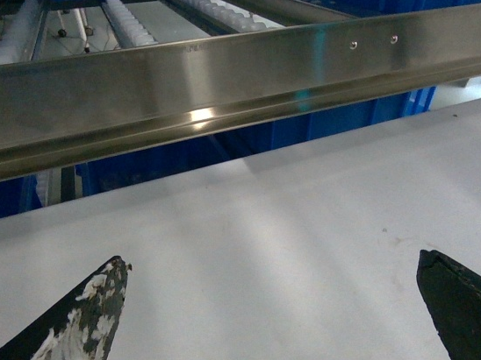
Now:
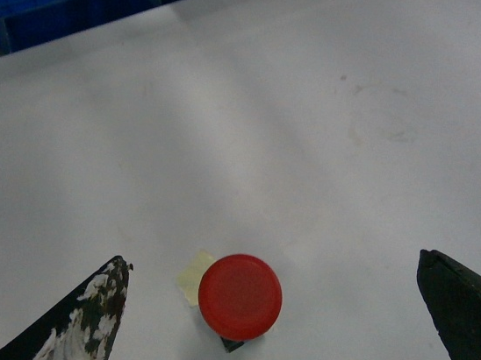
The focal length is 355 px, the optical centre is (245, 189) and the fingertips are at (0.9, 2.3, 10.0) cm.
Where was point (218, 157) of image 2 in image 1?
[284, 292]
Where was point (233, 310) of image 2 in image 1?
out of view
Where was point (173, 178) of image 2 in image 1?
[246, 307]
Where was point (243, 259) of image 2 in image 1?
out of view
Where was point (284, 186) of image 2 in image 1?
[340, 323]
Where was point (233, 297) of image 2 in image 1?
out of view
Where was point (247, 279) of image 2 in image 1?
out of view
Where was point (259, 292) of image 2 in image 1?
out of view
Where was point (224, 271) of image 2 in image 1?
out of view
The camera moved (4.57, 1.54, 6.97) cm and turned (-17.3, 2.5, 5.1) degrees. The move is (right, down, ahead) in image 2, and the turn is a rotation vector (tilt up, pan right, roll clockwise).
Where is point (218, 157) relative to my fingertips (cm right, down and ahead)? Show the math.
Match in image 1: (284, 292)
Lens distortion: small
Without the rotation = (284, 292) rotated by (17.3, -2.5, -5.1) degrees = (271, 179)
Shift in x = 271 − 218 = 53 px
Pixels from centre = 271 − 245 = 26 px
Depth = (focal length × move right − pixels from centre × move ahead) / shift = (355 × 4.57 − 26 × 6.97) / 53 = (1622.35 − 181.22) / 53 = 1441.13 / 53 = 27.2 cm
Right of the camera = (x − centre x) × depth / focal length = (218 − 245) × 27.2 / 355 = -2.1 cm
Down from the camera = (y − centre y) × depth / focal length = (157 − 189) × 27.2 / 355 = -2.5 cm
From the fingertips = (right, down, depth) − fingertips = (-2.1, -2.5, 27.2) − (0.9, 2.3, 10.0) = (-3.0, -4.8, 17.2) cm
Is that point where the fingertips would close? no
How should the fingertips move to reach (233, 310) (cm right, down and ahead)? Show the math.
Match in image 1: out of view, so can't triangulate
Depth by eye ≈ 15.4 cm
Right of the camera = (x − centre x) × depth / focal length = (233 − 245) × 15.4 / 355 = -0.5 cm
Down from the camera = (y − centre y) × depth / focal length = (310 − 189) × 15.4 / 355 = 5.2 cm
From the fingertips = (right, down, depth) − fingertips = (-0.5, 5.2, 15.4) − (0.9, 2.3, 10.0) = (-1.4, 2.9, 5.4) cm
Is that point where the fingertips would close? no
